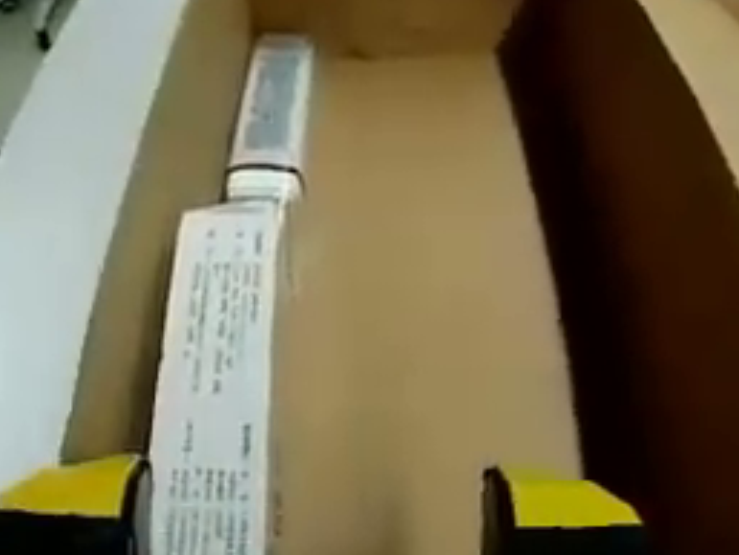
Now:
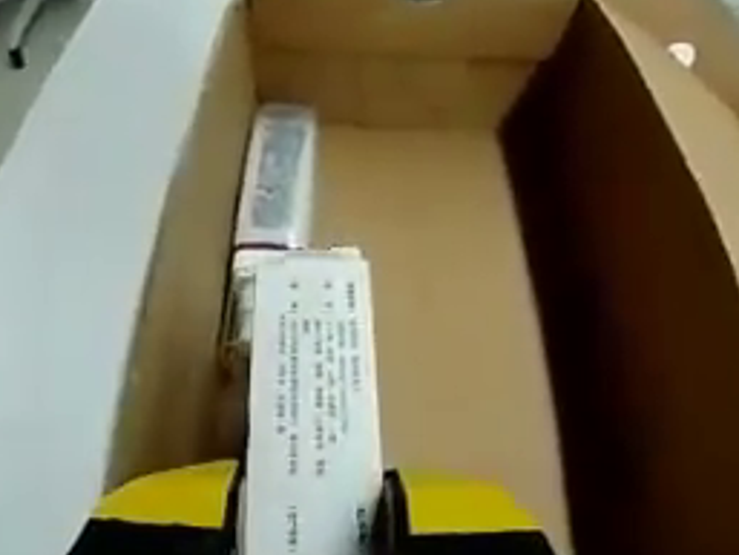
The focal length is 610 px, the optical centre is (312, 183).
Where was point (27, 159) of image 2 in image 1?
[35, 117]
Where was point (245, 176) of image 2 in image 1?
[242, 104]
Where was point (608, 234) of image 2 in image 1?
[605, 141]
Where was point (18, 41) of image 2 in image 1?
[44, 22]
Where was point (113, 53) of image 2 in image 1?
[118, 10]
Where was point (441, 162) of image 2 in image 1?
[441, 84]
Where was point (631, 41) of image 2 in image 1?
out of view
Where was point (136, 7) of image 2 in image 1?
out of view
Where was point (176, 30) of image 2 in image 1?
out of view
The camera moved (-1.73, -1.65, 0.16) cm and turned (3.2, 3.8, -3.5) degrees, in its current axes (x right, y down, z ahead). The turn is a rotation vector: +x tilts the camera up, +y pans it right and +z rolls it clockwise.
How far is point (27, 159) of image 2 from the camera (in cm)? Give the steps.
In image 1: (35, 117)
Lens distortion: too large to triangulate
Depth by eye ≈ 29.1 cm
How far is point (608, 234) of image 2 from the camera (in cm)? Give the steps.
In image 1: (605, 141)
Lens distortion: too large to triangulate
Depth by eye ≈ 20.9 cm
